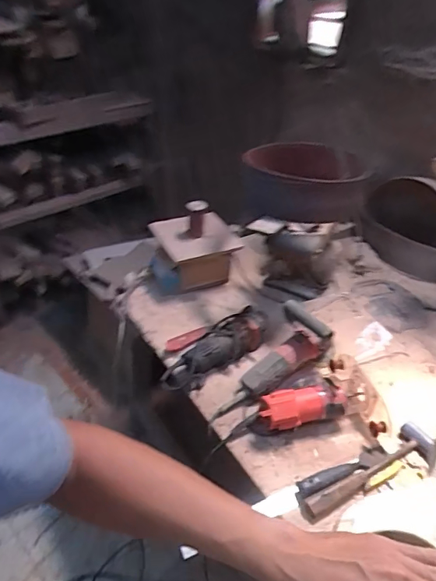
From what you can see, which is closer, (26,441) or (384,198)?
(26,441)

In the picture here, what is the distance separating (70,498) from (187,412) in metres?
1.176

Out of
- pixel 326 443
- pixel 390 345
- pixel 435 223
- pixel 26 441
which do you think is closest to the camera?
pixel 26 441

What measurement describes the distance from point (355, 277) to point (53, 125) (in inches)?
48.44

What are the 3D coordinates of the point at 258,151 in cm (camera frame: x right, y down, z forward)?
(10.5, -35.7, 114.1)

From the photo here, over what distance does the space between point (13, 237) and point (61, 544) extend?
3.960 feet

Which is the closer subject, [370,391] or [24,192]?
[370,391]

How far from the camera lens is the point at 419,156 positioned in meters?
1.341

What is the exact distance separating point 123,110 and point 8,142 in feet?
1.683

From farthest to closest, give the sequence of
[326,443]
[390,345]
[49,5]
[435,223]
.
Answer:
[49,5]
[435,223]
[390,345]
[326,443]

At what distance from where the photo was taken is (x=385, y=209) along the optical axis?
133.9cm

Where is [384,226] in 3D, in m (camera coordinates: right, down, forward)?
(0.507, -0.196, 1.354)

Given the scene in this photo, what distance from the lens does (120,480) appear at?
0.395 metres

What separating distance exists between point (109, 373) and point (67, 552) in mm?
611

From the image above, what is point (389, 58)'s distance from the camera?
132.2cm

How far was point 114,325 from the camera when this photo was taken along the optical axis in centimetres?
164.4

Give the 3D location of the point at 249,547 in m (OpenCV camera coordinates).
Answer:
(0.027, 0.219, 0.377)

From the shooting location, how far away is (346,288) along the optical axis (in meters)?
1.262

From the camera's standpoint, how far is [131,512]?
1.286 feet

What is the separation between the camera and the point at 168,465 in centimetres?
41.7

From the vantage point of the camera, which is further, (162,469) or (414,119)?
(414,119)

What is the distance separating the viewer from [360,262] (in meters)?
1.346

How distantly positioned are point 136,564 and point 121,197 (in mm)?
1745
